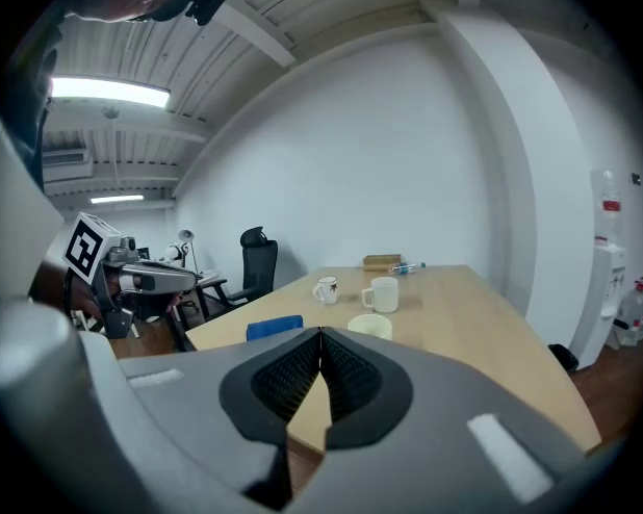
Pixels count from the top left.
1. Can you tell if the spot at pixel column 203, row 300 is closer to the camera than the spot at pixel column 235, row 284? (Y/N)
Y
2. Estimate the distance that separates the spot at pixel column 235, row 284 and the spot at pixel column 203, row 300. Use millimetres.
607
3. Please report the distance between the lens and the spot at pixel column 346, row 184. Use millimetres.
1012
